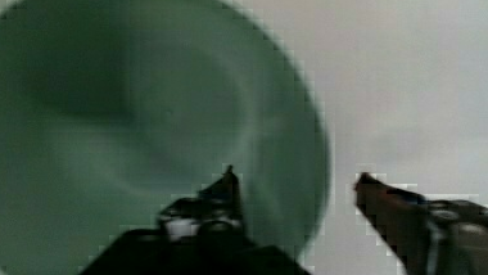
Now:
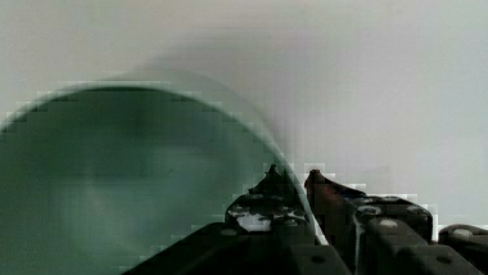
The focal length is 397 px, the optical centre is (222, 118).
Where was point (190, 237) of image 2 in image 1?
on the gripper
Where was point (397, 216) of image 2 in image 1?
on the gripper
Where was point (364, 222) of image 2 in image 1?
on the gripper
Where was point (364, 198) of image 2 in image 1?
on the gripper
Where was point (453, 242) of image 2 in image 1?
on the gripper
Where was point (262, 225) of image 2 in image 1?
on the gripper
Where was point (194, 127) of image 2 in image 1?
out of view
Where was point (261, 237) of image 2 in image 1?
on the gripper
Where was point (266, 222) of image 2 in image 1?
on the gripper
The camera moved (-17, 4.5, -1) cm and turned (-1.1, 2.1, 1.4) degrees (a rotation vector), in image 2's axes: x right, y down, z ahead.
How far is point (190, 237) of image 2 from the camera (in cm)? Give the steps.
Match in image 1: it moves with the camera, so can't triangulate
Estimated depth ≈ 10.7 cm
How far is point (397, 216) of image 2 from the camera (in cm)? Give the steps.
Match in image 1: it moves with the camera, so can't triangulate
Estimated depth ≈ 12.3 cm
